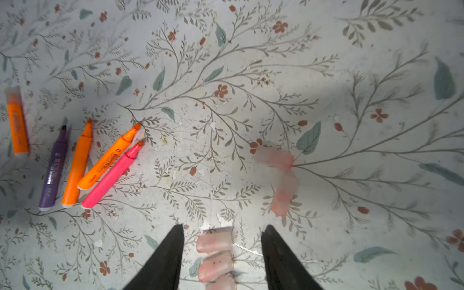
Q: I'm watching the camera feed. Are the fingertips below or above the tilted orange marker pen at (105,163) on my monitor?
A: Below.
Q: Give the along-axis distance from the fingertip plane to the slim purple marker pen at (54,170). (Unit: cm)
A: Roughly 14.3 cm.
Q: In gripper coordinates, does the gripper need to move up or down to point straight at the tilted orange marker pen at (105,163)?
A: Down.
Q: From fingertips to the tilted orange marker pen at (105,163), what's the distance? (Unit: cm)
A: Roughly 20.1 cm.
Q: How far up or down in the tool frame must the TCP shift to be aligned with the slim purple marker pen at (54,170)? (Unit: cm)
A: 6.1 cm down.
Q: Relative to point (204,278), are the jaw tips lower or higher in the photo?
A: Higher.
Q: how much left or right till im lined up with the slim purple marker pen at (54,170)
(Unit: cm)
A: 25.5 cm left.
